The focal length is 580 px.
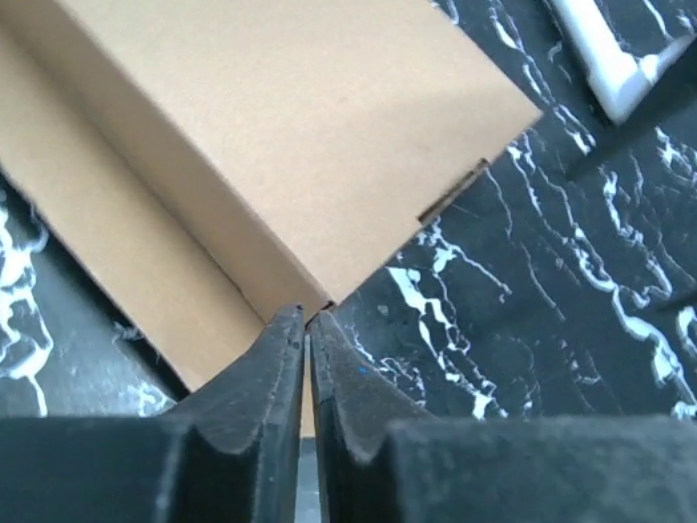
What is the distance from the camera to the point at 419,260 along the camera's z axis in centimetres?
33.4

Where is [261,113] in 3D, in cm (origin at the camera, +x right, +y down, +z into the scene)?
(-3.9, -6.6, 25.4)

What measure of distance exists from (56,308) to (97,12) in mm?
131

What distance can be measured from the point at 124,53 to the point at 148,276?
0.322ft

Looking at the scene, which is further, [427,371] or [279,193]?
[427,371]

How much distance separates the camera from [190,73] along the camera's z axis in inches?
9.75

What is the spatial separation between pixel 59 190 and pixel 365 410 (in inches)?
8.96

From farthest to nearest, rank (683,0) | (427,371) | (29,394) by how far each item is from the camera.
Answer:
(683,0) → (427,371) → (29,394)

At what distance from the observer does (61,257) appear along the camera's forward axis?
258 mm

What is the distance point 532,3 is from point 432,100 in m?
0.249

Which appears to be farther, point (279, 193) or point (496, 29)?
point (496, 29)

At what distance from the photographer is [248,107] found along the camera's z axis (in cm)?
25.2

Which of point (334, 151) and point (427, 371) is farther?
point (427, 371)

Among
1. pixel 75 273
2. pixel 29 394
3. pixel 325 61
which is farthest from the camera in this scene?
pixel 325 61

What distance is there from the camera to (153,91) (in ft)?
0.779

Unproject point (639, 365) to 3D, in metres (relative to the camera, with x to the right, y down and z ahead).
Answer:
(0.179, 0.064, 0.366)

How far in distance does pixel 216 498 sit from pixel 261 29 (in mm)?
262

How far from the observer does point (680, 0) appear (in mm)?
574

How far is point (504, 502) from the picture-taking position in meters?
0.032

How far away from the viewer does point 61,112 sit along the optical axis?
27.4 centimetres

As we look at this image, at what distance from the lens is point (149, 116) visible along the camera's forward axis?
0.797ft

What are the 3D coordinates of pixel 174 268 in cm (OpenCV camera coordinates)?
(-8.2, 0.3, 26.8)

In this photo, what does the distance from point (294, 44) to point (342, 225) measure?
0.319 feet
